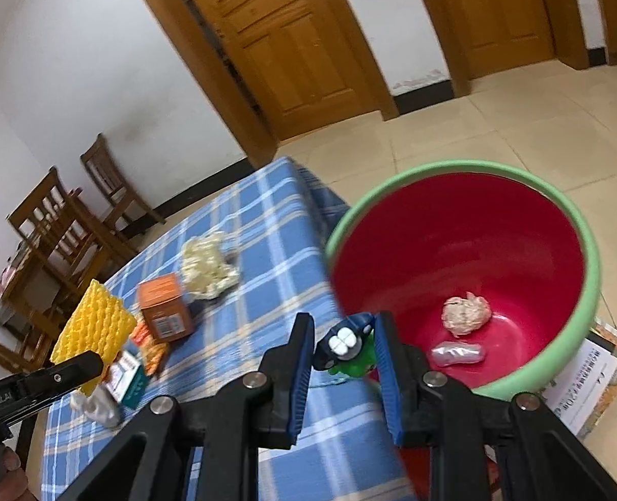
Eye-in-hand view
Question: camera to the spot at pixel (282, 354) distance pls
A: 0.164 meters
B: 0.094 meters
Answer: B

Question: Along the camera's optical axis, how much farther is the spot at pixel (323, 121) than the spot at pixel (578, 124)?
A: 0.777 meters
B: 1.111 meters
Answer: B

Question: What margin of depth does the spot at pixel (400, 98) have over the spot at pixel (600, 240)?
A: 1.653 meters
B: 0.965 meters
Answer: B

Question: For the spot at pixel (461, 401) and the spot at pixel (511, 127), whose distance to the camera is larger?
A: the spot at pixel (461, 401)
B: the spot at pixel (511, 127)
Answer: B

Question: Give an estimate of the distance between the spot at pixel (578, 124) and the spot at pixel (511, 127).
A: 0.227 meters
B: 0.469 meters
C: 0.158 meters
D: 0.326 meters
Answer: D

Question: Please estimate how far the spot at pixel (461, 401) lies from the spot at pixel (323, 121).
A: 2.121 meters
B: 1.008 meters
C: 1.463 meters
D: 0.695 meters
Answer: A

